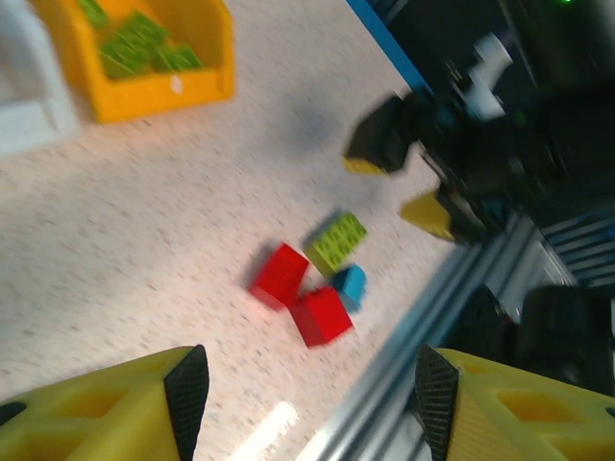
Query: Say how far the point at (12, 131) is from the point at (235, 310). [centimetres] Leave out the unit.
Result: 19
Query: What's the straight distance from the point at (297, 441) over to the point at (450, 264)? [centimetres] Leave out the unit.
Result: 28
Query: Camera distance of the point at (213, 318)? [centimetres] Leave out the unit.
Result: 29
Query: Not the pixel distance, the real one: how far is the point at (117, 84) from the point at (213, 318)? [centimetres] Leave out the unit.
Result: 18
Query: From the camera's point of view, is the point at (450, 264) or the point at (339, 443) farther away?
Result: point at (450, 264)
